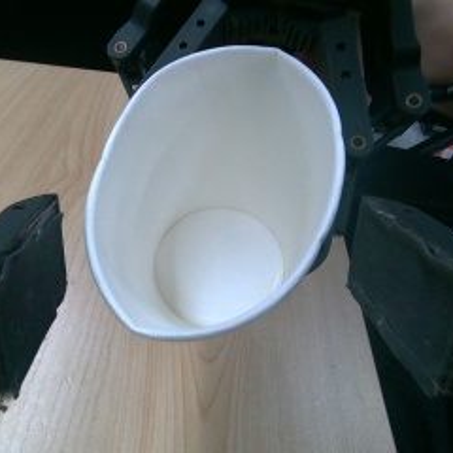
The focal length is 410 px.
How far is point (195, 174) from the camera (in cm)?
13.6
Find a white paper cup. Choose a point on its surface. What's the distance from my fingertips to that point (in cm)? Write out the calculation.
Where the fingertips would meet: at (219, 233), depth ≈ 11.2 cm
White paper cup: at (214, 193), depth ≈ 13.9 cm
Ahead = object depth − fingertip depth = 13.9 − 11.2 = 2.7 cm
Right of the fingertips ≈ 0.1 cm
Down from the fingertips ≈ -1.3 cm
Total distance = √(ahead² + right² + down²) = √(2.7² + 0.1² + (-1.3)²) = 3.0 cm
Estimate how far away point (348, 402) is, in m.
0.226
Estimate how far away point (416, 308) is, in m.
0.082
